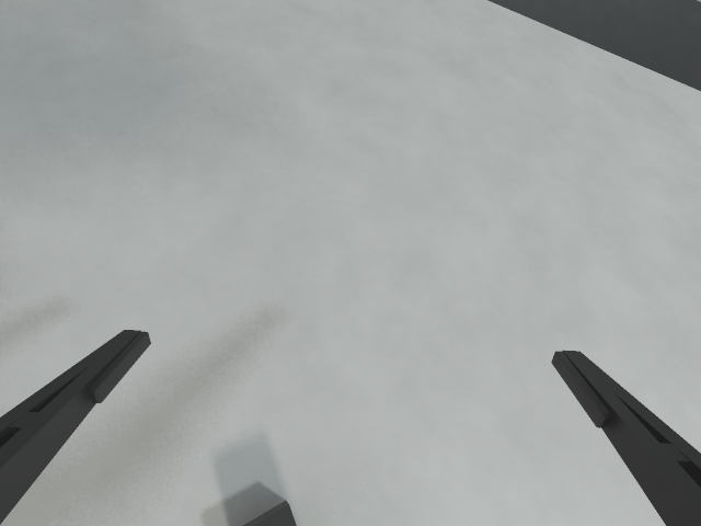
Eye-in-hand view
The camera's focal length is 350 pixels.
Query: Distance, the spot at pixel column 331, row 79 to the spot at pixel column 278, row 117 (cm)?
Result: approx. 7.0cm
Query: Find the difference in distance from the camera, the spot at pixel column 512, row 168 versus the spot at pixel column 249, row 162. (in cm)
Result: approx. 6.1cm
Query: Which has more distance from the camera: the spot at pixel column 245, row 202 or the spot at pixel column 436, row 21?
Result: the spot at pixel column 436, row 21
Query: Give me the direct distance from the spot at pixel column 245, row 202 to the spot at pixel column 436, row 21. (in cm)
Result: approx. 33.0cm
